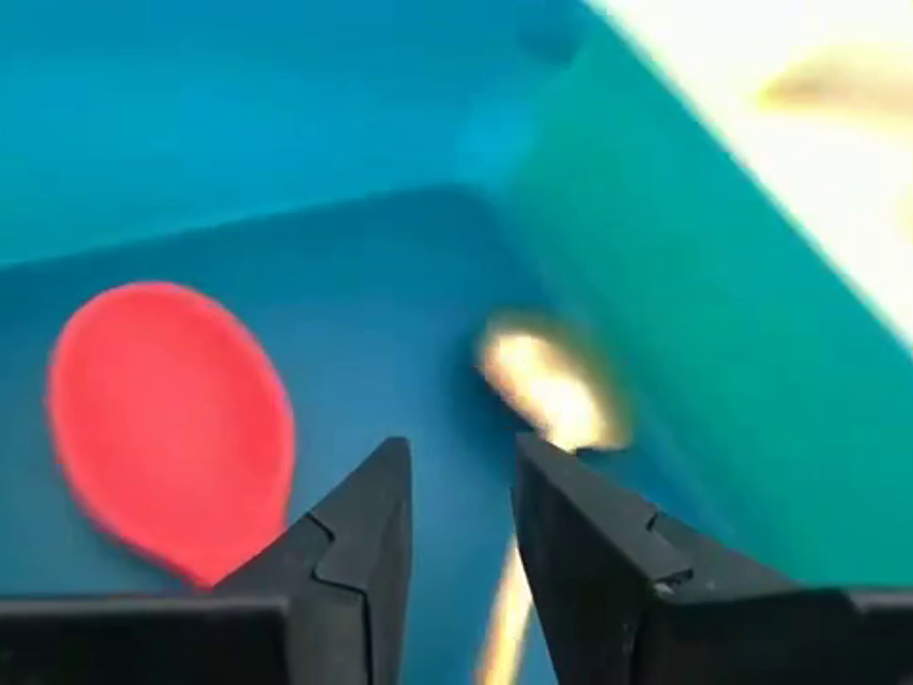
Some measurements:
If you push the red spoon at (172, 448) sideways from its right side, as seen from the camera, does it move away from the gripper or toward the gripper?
away from the gripper
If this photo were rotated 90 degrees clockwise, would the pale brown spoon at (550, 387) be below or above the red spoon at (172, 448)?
below
